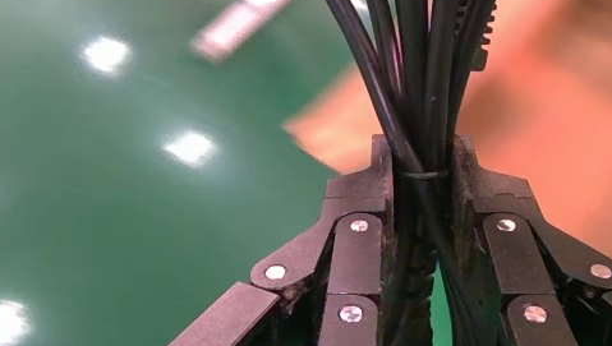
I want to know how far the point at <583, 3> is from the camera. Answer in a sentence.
The depth of the point at <583, 3> is 487 mm.
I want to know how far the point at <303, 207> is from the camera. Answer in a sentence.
The depth of the point at <303, 207> is 536 mm.
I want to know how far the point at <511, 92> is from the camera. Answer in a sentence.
The depth of the point at <511, 92> is 481 mm.
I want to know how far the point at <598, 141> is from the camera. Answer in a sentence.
The depth of the point at <598, 141> is 429 mm.
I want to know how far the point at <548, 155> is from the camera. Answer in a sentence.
The depth of the point at <548, 155> is 443 mm.
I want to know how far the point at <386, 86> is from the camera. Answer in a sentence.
The depth of the point at <386, 86> is 144 mm.
